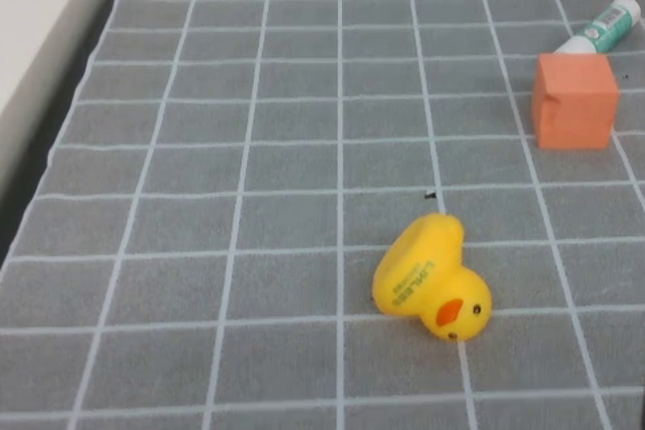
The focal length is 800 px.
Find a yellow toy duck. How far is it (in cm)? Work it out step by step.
Pixel: (432, 279)
Edge pixels: (387, 250), (492, 297)
Span in the image = sqrt((492 - 387)**2 + (297 - 250)**2) = 115 px
Physical span ~ 4.8 cm
Depth = focal length * physical span / span in the image = 800 * 4.8 / 115 = 33.4 cm
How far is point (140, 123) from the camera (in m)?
0.449
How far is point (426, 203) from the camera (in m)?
0.400
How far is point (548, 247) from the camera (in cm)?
37.8
